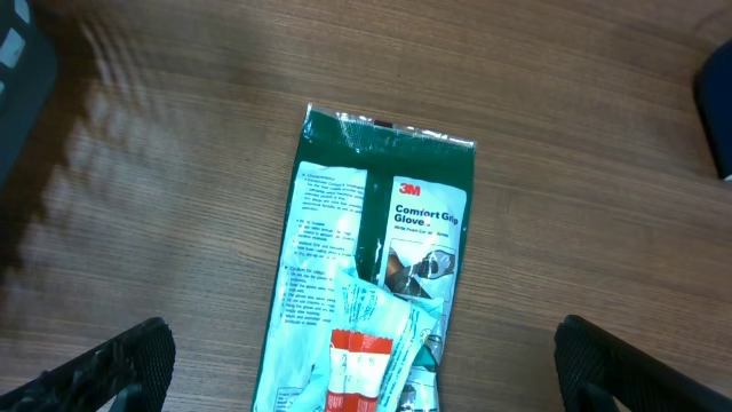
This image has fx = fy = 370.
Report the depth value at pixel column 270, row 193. approximately 27.7 cm
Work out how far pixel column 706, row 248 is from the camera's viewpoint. approximately 31.6 cm
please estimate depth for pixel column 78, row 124 approximately 26.8 cm
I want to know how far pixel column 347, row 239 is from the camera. approximately 26.5 cm
